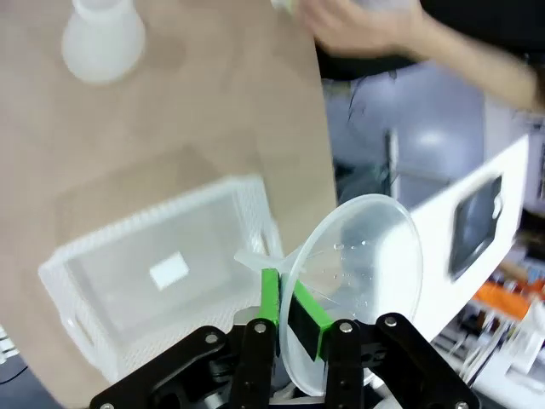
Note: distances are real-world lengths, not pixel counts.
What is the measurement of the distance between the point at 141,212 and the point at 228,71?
0.224m

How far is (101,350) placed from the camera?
0.349 metres

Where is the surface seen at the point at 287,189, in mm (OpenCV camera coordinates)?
(21, -31, 491)

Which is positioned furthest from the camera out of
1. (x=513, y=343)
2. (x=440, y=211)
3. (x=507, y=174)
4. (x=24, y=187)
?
(x=513, y=343)

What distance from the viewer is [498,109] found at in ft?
9.281

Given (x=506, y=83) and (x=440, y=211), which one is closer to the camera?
(x=506, y=83)

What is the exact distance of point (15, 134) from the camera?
0.885ft

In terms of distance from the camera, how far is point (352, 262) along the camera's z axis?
0.182 m

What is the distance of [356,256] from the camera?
181 millimetres

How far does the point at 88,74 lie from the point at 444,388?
42.0cm

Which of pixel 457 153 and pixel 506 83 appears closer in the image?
pixel 506 83

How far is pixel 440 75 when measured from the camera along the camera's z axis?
6.762 feet

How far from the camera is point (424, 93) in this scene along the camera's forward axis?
78.35 inches

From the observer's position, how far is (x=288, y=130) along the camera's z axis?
465 mm

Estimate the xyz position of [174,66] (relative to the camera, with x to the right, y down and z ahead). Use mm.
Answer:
(-129, -183, 354)

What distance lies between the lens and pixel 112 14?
0.294 m

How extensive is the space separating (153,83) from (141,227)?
7.39 inches

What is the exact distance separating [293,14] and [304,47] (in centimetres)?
5.8

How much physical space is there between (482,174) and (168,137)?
41.69 inches

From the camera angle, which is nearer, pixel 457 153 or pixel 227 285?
pixel 227 285

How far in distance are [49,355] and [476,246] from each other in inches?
49.99

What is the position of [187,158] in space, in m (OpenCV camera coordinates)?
(-0.115, -0.066, 0.396)

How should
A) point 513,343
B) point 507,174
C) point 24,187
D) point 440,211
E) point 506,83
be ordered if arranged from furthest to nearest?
point 513,343, point 507,174, point 440,211, point 506,83, point 24,187
